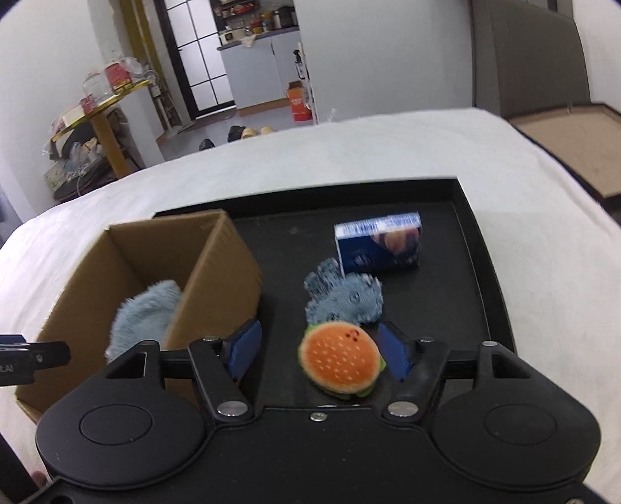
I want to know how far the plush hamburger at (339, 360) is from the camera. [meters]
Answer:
The plush hamburger at (339, 360) sits about 0.164 meters away.
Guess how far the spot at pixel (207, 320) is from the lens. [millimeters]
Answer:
I'd estimate 150 millimeters.
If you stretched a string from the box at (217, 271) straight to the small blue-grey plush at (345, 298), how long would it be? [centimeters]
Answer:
Roughly 9.2 centimeters in a straight line.
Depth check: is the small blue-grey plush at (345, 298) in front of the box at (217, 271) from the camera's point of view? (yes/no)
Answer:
no
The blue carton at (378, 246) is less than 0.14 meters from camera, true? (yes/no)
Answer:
no
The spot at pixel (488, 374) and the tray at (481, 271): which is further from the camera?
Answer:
It would be the tray at (481, 271).
